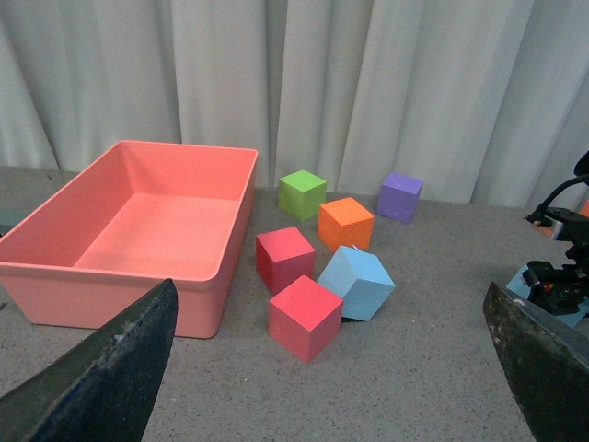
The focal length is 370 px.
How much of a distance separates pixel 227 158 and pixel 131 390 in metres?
0.582

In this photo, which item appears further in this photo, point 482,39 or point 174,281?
point 482,39

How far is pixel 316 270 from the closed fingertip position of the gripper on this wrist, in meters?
0.435

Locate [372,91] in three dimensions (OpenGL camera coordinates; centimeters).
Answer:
(13.1, 22.5, -61.1)

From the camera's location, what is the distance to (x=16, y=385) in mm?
363

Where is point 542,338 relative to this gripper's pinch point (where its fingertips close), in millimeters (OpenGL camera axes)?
(43, -6, 23)

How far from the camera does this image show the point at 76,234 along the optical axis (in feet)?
1.681

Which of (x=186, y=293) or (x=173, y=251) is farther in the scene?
(x=173, y=251)

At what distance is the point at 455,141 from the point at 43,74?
2.483 ft

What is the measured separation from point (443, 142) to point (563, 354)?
650mm

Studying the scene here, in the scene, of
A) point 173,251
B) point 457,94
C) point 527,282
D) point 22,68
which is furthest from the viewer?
point 22,68

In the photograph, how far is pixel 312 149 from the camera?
68.8cm

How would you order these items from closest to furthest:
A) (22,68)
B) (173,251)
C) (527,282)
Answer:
(527,282), (173,251), (22,68)

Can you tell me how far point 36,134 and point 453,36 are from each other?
0.777 metres

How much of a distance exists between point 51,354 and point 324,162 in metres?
0.528

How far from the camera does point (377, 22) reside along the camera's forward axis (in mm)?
553

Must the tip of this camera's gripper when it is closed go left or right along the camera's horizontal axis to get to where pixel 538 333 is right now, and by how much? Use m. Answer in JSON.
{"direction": "right", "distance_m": 0.043}

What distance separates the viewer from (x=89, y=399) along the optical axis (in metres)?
0.063

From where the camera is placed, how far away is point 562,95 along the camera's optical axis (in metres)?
0.598

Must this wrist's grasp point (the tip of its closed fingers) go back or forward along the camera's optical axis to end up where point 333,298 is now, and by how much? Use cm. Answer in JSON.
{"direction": "forward", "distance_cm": 30.5}

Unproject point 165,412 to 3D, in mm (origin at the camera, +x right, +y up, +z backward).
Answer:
(-123, -178, -349)

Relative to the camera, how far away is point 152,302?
0.280ft

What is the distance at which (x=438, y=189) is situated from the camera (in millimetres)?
710

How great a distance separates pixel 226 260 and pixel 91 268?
0.733 ft

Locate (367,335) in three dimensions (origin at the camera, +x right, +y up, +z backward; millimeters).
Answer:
(89, -131, -439)

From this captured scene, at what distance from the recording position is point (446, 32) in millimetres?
572
